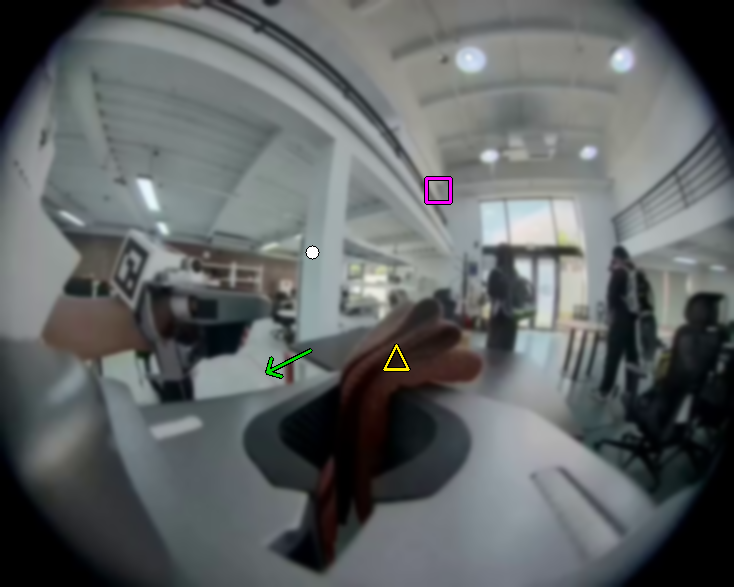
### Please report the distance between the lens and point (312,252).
~1.29 m

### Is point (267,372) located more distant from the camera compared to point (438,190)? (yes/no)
no

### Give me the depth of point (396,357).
~0.08 m

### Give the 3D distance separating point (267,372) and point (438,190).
~6.95 m

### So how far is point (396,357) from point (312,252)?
~1.32 m

